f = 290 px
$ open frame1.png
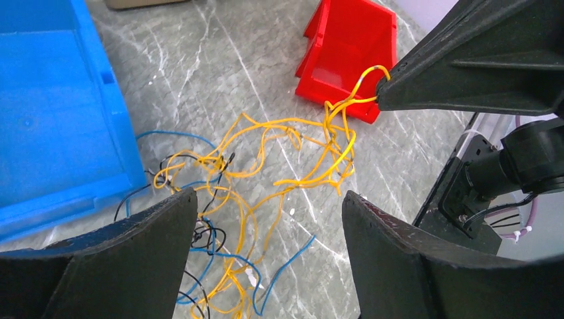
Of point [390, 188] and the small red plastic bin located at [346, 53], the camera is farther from the small red plastic bin located at [346, 53].
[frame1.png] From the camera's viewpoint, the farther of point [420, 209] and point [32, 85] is point [420, 209].
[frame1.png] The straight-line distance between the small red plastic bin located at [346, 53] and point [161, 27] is 286 mm.
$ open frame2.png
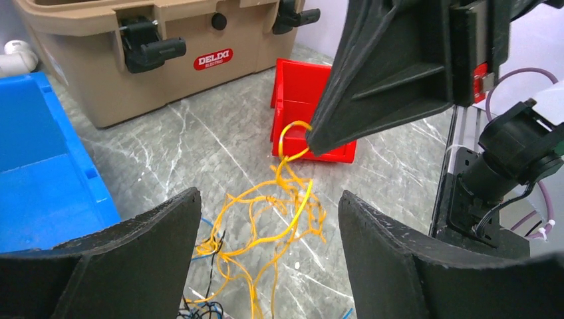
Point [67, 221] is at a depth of 312 mm.
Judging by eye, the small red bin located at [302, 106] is 534 mm from the camera.
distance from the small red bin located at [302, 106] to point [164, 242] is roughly 458 mm
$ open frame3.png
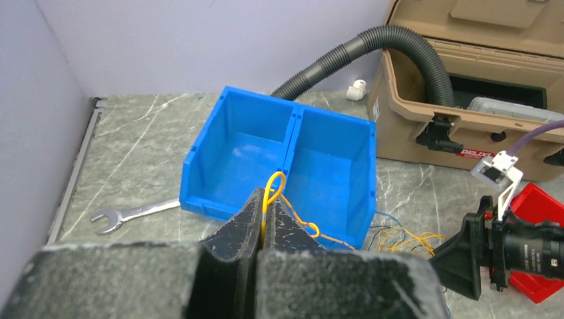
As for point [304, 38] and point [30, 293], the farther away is point [304, 38].
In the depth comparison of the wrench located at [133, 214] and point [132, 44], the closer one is the wrench located at [133, 214].
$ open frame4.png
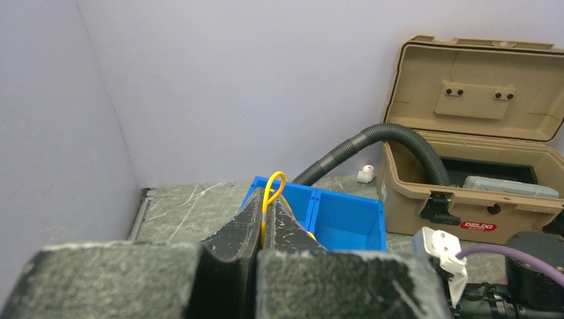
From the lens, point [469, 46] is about 658 mm away.
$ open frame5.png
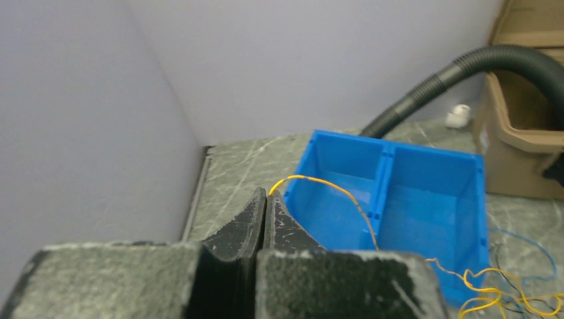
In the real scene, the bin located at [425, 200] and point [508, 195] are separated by 151 mm, point to point.
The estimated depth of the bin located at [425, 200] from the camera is 568 mm.
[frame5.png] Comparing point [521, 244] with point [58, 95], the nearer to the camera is point [58, 95].
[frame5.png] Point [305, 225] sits 576 mm from the camera.
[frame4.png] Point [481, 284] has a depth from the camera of 339 mm.
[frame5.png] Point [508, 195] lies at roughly 547 mm from the camera.
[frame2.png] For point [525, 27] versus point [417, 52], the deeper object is point [525, 27].
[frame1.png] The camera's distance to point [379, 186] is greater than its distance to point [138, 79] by 62 mm.
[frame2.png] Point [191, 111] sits 477 mm from the camera.
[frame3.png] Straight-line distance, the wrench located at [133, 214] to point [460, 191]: 658 mm.
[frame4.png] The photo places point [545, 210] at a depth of 576 mm.
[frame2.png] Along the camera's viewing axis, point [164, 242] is 102 mm out.
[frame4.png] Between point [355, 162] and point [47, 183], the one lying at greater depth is point [355, 162].
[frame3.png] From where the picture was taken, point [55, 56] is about 576 mm away.
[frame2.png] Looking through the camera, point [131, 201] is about 347 mm away.
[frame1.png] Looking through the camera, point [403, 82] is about 137 mm away.
